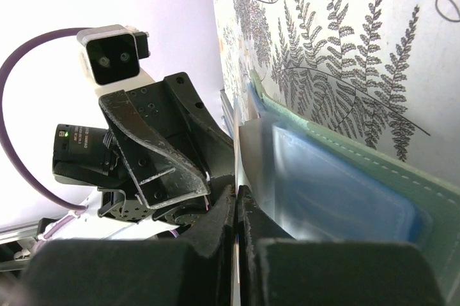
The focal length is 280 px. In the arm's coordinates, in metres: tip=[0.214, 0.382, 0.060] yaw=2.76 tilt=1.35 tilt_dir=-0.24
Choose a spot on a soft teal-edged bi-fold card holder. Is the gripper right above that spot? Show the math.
Soft teal-edged bi-fold card holder: pixel (452, 210)
Where the gripper would land: (263, 184)
Error right in the picture ~ 0.048 m
Error up in the picture ~ 0.063 m, ignoring height (the point only appears below the landing spot because of the viewpoint)
Picture right, in the arm's axes = (cos(yaw), sin(yaw)) = (cos(2.76), sin(2.76)) = (-0.928, 0.372)
Picture up, in the arm's axes = (-sin(yaw), cos(yaw)) = (-0.372, -0.928)
Move = error right * picture right + error up * picture up = 0.048 * (-0.928, 0.372) + 0.063 * (-0.372, -0.928) = (-0.068, -0.041) m
Goal = tip + move = (0.214, 0.382) + (-0.068, -0.041) = (0.146, 0.341) m
Length of the move = sqrt((-0.068)**2 + (-0.041)**2) = 0.079 m
Lined up (within 0.02 m)? 0.079 >= 0.02, so no
